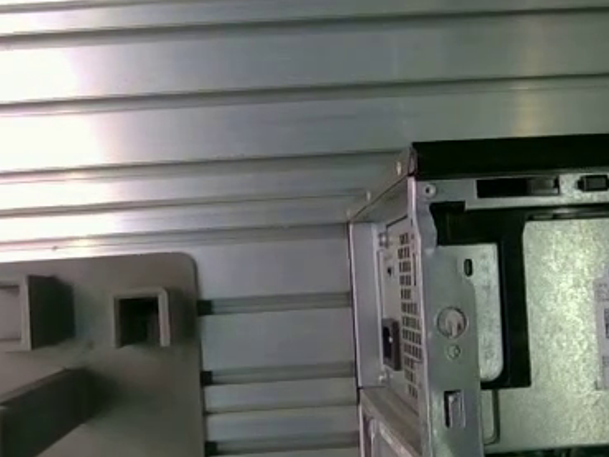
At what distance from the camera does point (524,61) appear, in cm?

Roughly 39.2 centimetres.

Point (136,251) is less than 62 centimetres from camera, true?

Yes.

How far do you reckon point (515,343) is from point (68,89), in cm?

Roughly 28.9 centimetres.

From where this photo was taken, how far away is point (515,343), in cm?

Roughly 20.5 centimetres.

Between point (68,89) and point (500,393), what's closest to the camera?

Point (500,393).

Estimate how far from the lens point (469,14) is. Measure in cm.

Roughly 39.3 centimetres.

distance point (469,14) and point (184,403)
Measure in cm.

Roughly 27.9 centimetres.

